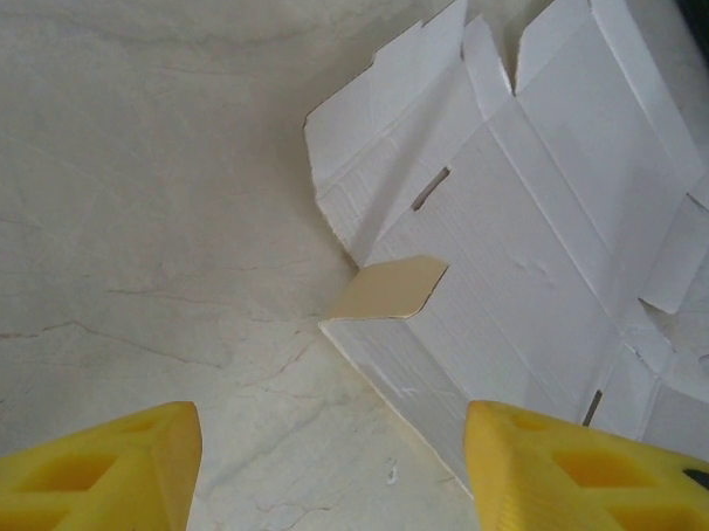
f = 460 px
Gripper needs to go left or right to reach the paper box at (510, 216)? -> right
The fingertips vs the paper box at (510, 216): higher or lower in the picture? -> lower
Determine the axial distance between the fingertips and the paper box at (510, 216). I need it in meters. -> 0.209
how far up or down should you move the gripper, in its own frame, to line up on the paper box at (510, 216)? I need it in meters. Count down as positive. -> 0.037
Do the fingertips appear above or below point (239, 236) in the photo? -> below
